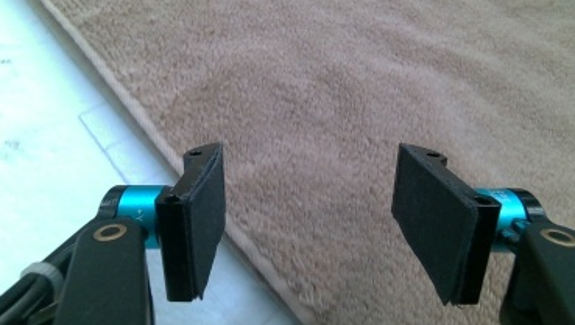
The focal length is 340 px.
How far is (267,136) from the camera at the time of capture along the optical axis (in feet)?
0.497

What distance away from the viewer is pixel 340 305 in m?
0.119

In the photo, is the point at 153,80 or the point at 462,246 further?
the point at 153,80

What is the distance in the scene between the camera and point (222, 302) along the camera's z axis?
114 mm

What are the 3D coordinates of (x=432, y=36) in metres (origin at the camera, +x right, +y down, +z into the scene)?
(0.091, -0.080, 0.213)

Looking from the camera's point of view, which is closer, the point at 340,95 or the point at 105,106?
the point at 105,106

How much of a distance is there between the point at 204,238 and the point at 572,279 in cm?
7.0

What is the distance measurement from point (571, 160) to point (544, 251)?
147 mm

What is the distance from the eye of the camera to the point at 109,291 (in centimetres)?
5.3

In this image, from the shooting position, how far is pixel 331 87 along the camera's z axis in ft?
0.570

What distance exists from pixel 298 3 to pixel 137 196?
179 mm

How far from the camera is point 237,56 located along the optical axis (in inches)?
7.05

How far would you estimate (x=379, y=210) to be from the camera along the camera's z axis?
0.462 ft

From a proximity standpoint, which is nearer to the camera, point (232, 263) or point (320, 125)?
point (232, 263)

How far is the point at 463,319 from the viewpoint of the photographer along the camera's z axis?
0.114 metres

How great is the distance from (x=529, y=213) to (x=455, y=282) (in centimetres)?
2.4

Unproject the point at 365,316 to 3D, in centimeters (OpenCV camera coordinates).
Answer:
(2.7, 5.3, 11.8)

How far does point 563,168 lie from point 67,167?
228 mm

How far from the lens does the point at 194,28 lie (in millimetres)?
188

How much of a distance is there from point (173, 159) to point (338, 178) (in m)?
0.070

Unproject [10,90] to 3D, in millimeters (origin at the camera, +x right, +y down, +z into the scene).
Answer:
(-127, -33, 149)

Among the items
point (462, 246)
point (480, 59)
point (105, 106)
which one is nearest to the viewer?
point (462, 246)

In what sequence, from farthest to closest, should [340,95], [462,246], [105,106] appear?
[340,95] → [105,106] → [462,246]
